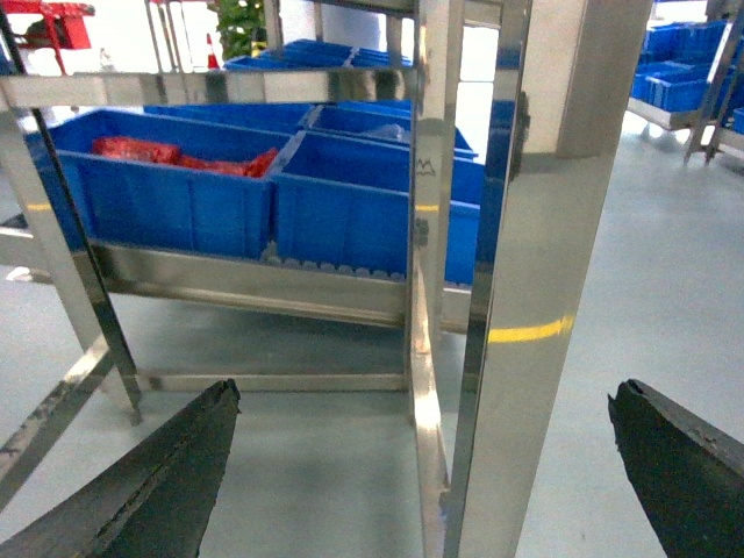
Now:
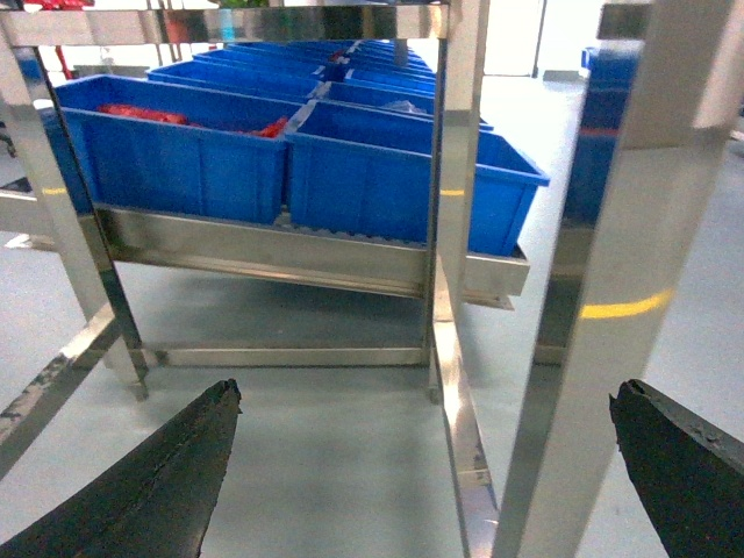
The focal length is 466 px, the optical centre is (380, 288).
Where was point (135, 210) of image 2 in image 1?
[128, 247]
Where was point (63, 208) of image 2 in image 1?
[58, 245]
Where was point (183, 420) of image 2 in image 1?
on the gripper
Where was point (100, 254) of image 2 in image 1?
[94, 287]
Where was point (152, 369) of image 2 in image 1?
[146, 394]
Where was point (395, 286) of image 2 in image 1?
[378, 316]
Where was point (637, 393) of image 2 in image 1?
on the gripper
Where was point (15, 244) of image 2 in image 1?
[14, 277]
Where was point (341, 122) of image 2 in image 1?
[328, 152]
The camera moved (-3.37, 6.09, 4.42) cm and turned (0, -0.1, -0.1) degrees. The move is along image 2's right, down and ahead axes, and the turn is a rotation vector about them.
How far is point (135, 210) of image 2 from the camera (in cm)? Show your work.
In image 1: (128, 247)
Lens distortion: small
With the camera's turn undone = (128, 247) rotated by (0, 0.1, 0.1) degrees = (129, 247)
Disparity in y = 247 - 210 = 37 px
Pixels from centre = 247 - 288 = -41 px
Depth = (focal length * move down - pixels from centre * move ahead) / disparity = (466 * 6.09 - (-41) * 4.42) / 37 = (2837.94 - (-181.22)) / 37 = 3019.16 / 37 = 81.6 cm
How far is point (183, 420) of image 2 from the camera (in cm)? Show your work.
In image 1: it moves with the camera, so can't triangulate
Depth by eye ~ 8.5 cm
